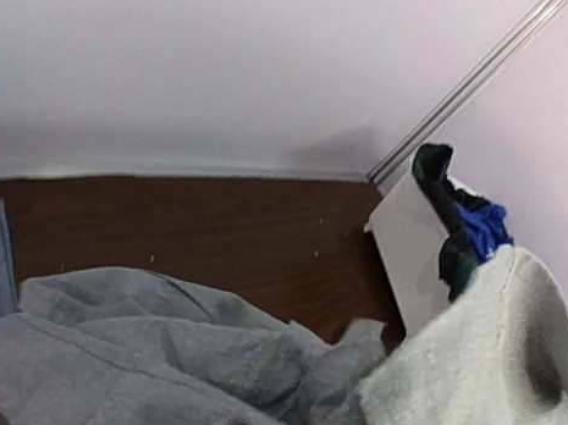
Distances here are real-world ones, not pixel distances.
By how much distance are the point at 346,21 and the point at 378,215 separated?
36.3 centimetres

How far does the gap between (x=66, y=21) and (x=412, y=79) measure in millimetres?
605

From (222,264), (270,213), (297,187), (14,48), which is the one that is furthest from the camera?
(297,187)

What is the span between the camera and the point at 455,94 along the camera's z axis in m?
0.841

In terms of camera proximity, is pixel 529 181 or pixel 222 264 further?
pixel 529 181

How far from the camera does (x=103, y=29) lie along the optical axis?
378mm

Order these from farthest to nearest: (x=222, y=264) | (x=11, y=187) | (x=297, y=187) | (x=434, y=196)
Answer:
(x=297, y=187) → (x=434, y=196) → (x=222, y=264) → (x=11, y=187)

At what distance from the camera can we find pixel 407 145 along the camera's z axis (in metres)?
0.933

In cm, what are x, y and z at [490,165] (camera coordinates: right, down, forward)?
(44.9, -10.9, 81.9)

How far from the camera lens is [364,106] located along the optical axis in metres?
0.742

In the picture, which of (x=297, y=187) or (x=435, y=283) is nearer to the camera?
(x=435, y=283)

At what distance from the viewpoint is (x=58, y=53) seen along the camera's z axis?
369 mm

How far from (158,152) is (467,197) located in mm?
618

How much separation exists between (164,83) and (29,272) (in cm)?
27.3

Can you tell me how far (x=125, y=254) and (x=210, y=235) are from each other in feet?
0.434

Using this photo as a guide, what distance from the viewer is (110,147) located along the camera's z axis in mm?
521

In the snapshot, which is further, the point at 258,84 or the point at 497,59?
the point at 497,59

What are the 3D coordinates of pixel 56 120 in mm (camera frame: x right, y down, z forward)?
(-272, -115, 437)

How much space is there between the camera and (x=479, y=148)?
0.834 metres

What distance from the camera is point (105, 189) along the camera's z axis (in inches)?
19.46

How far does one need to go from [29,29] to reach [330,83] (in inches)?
17.71

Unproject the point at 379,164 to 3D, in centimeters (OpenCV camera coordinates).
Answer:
(22.7, -11.7, 96.4)

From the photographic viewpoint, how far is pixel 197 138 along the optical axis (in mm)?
600
